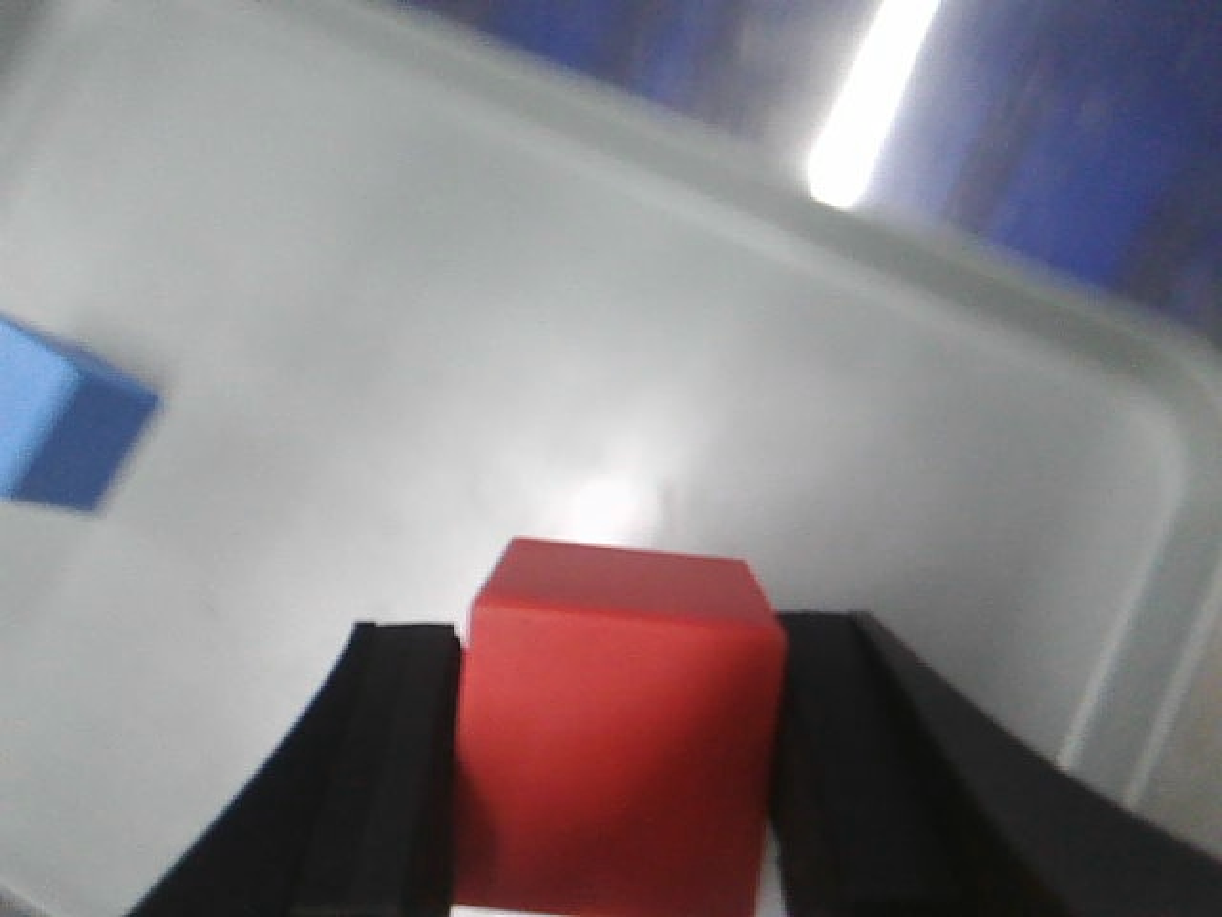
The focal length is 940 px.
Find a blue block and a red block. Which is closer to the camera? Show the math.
Blue block: at (73, 415), depth ≈ 21.9 cm
Red block: at (621, 692), depth ≈ 9.4 cm
Compare the depths: 9.4 < 21.9
Closer to the camera: red block
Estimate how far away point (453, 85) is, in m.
0.247
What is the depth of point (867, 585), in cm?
22.0
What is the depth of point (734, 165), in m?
0.221
